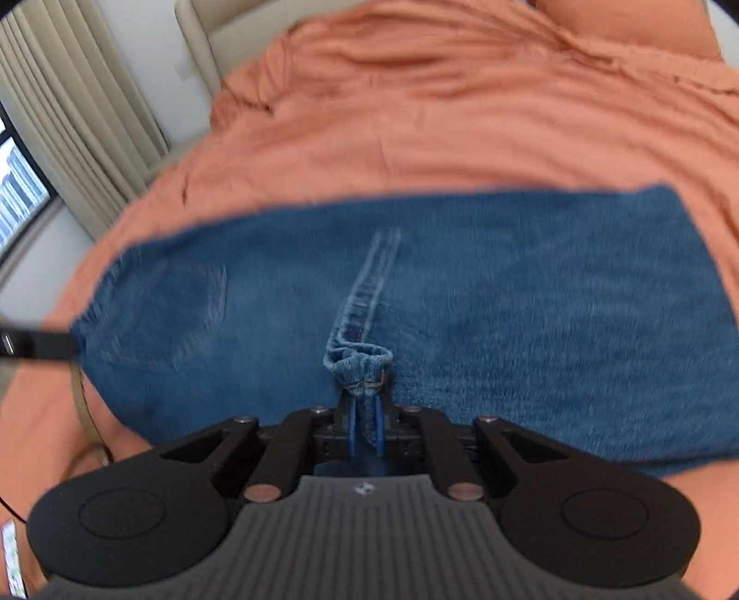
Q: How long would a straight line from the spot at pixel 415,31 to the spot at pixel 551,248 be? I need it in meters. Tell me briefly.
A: Approximately 0.690m.
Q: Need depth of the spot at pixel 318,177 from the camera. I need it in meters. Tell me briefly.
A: 0.358m, roughly.
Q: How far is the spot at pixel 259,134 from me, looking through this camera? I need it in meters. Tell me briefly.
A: About 0.552m.
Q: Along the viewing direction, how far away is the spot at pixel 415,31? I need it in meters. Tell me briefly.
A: Looks like 0.559m.
